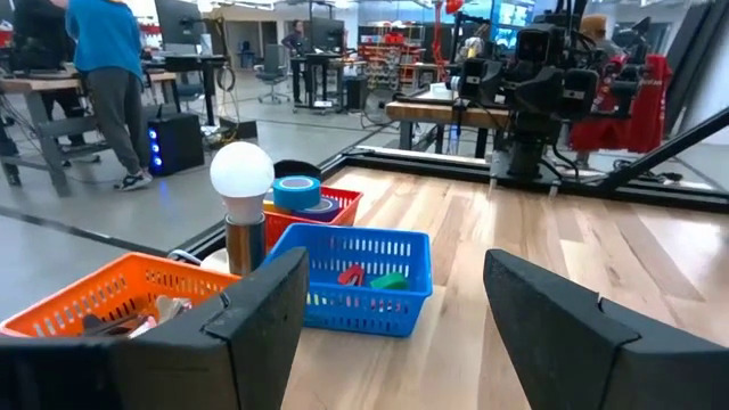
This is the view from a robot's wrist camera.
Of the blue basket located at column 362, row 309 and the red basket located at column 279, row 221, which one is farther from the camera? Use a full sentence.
Between the blue basket located at column 362, row 309 and the red basket located at column 279, row 221, the one that lies farther from the camera is the red basket.
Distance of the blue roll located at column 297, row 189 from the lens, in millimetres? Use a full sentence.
Along the camera's viewing axis, the blue roll located at column 297, row 189 is 458 mm out.
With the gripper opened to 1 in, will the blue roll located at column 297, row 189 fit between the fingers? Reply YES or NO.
NO
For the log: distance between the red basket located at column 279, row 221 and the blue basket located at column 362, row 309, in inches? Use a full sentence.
A string stretched from the red basket located at column 279, row 221 to the blue basket located at column 362, row 309 would measure 7 in.
